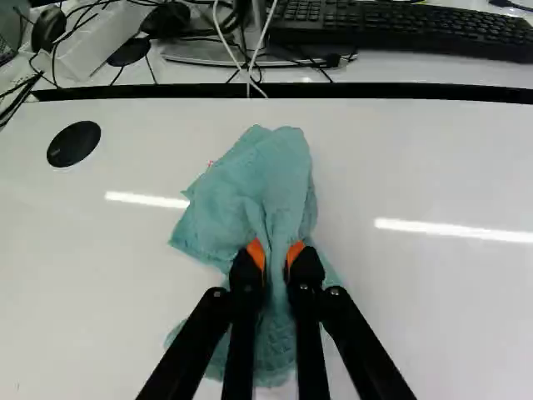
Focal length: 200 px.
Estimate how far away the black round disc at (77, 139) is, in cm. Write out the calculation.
Real size ≈ 8.9 cm
Endpoints: (52, 165), (94, 123)
Size in pixels = √((94 - 52)² + (165 - 123)²) = 59 px
Depth = focal length · real size / size in pixels = 200 · 8.9 / 59 = 30.2 cm
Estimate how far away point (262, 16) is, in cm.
29.2
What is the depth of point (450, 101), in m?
0.277
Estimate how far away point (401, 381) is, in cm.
7.9
